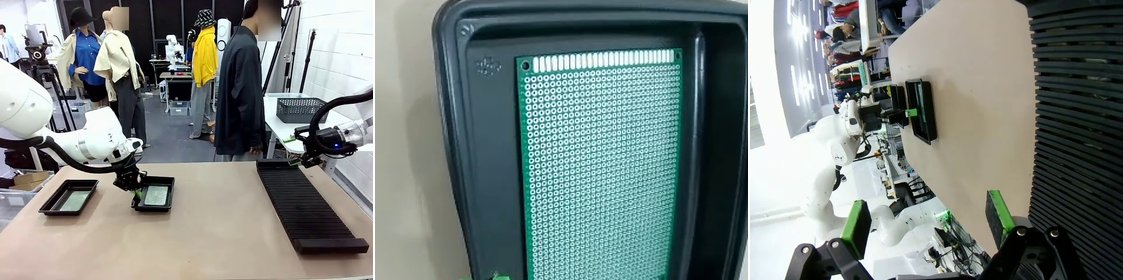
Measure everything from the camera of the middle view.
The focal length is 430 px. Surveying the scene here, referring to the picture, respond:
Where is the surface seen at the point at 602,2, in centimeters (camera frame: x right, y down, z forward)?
(1.3, -4.1, 12.3)

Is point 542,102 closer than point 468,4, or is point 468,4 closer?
point 468,4

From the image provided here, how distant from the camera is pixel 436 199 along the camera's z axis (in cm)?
14.7

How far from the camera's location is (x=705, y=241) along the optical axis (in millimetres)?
185

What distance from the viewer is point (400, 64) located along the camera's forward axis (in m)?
0.13

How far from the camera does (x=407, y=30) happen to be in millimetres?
131

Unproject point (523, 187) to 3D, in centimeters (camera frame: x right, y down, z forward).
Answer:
(-1.3, 1.6, 14.5)

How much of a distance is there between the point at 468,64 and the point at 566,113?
38mm

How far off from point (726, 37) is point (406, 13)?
12.1 centimetres

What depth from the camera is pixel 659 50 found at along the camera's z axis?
159mm

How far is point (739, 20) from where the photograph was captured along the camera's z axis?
0.15 meters

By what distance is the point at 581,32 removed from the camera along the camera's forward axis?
5.55 inches

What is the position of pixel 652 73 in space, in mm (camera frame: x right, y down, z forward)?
(35, -25, 159)

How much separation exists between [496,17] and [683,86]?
8.8 centimetres

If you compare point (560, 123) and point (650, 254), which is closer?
point (560, 123)

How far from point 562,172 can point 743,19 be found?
3.62 inches

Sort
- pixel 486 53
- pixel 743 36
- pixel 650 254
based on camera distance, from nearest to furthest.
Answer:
pixel 486 53
pixel 743 36
pixel 650 254

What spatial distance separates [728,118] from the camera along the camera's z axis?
168mm

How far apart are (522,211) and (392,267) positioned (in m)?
0.05

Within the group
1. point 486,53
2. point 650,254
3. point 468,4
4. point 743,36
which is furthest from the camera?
point 650,254

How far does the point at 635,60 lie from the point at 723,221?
8.1 centimetres

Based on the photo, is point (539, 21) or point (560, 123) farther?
point (560, 123)

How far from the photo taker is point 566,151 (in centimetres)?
15.0
